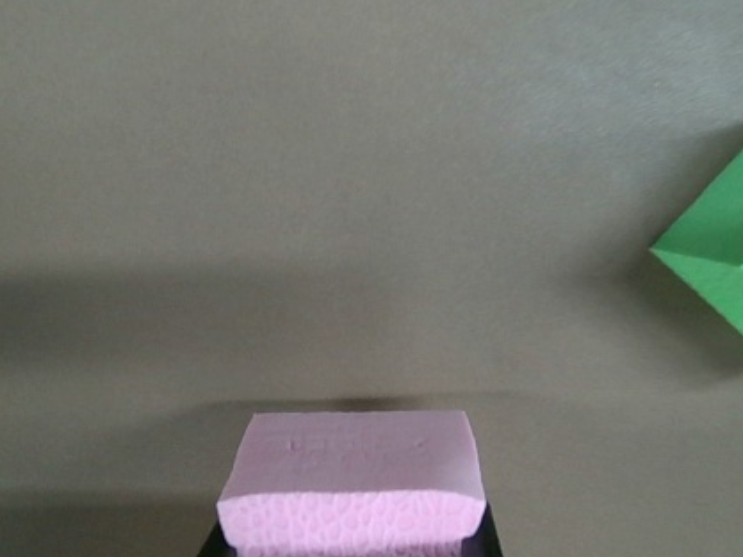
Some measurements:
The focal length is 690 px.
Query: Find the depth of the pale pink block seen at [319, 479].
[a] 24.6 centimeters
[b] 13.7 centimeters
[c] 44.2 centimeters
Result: b
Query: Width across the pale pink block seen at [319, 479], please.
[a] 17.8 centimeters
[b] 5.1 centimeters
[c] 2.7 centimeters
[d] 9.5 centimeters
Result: b
